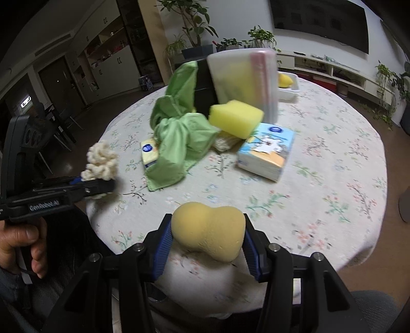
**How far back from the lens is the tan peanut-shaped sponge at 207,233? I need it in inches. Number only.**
3.6

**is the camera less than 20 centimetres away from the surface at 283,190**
Yes.

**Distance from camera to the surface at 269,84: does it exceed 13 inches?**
No.

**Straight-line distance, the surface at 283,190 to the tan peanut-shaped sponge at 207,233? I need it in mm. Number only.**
109

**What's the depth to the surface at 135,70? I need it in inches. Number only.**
83.2

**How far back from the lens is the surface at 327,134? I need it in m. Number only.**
0.199

